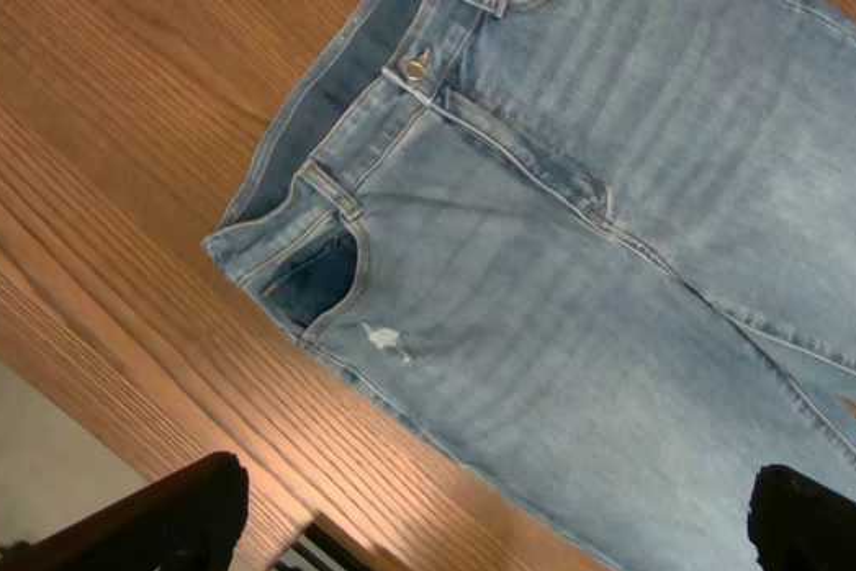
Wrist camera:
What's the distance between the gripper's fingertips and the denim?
0.318 metres
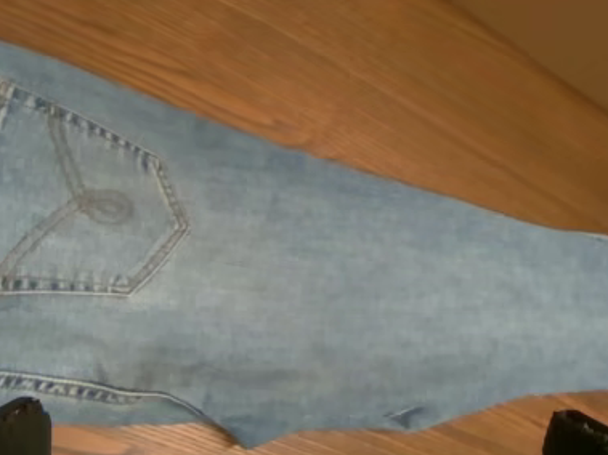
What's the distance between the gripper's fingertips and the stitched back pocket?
0.322 metres
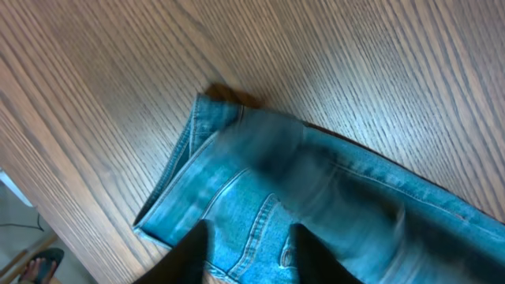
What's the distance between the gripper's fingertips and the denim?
0.116 metres
